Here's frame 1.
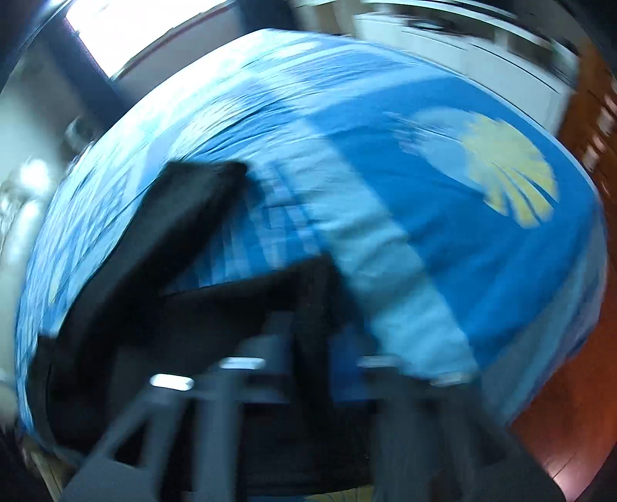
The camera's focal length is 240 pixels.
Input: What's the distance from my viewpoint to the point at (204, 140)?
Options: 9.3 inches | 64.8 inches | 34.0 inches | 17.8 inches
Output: 9.3 inches
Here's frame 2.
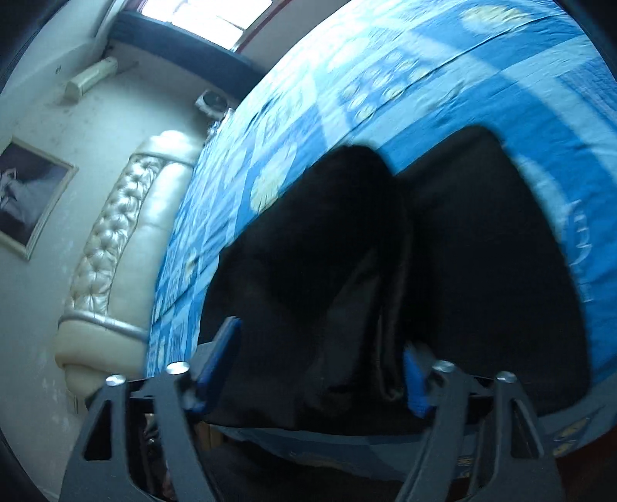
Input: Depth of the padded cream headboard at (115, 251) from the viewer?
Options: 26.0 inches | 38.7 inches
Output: 38.7 inches
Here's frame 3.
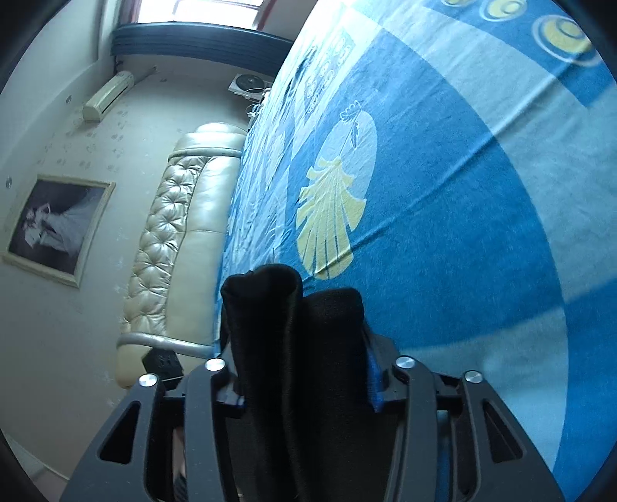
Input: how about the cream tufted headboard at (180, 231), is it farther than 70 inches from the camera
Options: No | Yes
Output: No
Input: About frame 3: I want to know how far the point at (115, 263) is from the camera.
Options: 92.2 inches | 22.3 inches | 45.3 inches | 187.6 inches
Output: 45.3 inches
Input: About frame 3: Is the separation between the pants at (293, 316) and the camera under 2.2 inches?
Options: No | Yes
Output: No
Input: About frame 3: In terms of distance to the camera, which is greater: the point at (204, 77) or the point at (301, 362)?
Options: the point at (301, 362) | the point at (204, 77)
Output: the point at (204, 77)
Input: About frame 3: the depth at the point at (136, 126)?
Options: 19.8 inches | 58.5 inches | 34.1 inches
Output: 58.5 inches
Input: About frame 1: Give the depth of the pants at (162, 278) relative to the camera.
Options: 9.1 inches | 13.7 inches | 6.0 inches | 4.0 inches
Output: 6.0 inches
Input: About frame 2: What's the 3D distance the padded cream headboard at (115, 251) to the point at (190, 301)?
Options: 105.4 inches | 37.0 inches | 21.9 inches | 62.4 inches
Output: 37.0 inches
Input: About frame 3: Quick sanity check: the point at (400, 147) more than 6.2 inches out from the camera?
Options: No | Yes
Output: No
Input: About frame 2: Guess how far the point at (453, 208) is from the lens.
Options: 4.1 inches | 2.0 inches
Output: 4.1 inches
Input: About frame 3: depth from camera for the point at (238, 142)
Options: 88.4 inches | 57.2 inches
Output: 57.2 inches
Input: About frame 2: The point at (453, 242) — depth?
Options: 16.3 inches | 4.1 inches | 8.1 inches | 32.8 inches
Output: 4.1 inches
